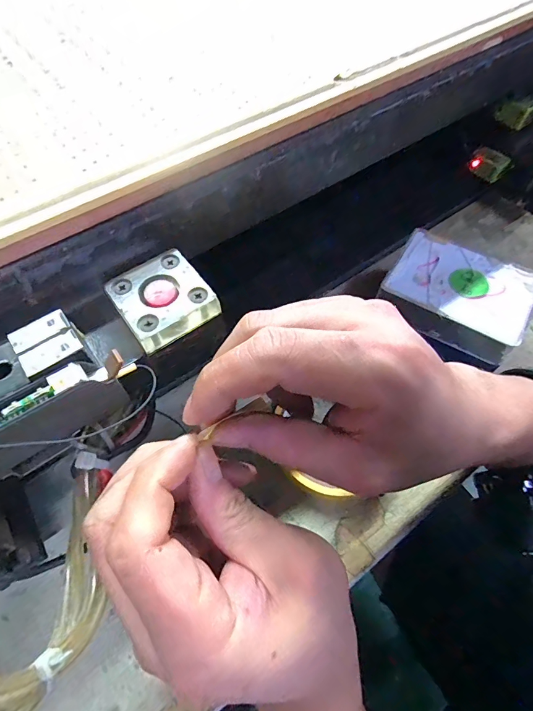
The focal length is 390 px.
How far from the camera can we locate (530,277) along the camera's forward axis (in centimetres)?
30.4

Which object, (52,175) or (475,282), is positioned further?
(475,282)

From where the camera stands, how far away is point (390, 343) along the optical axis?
141 mm

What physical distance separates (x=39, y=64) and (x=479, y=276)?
1.100 ft

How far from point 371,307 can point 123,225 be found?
12.0cm

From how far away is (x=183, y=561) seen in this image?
0.433ft

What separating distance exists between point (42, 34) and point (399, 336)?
315 millimetres

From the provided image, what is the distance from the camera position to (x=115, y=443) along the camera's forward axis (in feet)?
0.60

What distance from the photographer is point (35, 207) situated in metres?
0.17

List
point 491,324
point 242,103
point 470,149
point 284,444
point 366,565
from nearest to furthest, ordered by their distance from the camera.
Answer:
point 284,444, point 242,103, point 366,565, point 491,324, point 470,149

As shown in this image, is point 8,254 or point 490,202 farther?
point 490,202

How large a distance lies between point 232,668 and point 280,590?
0.03 metres

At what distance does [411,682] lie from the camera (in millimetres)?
498

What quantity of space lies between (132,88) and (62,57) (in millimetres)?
68

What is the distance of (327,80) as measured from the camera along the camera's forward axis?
8.57 inches

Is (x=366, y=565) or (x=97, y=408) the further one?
(x=366, y=565)

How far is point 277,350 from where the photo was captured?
5.33 inches

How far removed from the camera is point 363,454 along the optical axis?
158 millimetres

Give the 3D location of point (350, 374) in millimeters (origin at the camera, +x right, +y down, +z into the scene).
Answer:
(29, 7, 137)

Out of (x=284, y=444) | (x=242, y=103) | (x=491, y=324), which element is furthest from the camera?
(x=491, y=324)

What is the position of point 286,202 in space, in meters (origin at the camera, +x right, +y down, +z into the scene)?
(0.012, -0.094, 0.239)

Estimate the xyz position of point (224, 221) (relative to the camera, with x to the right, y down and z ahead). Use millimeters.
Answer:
(-23, -75, 218)

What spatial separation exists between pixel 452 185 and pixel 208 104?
1.026ft
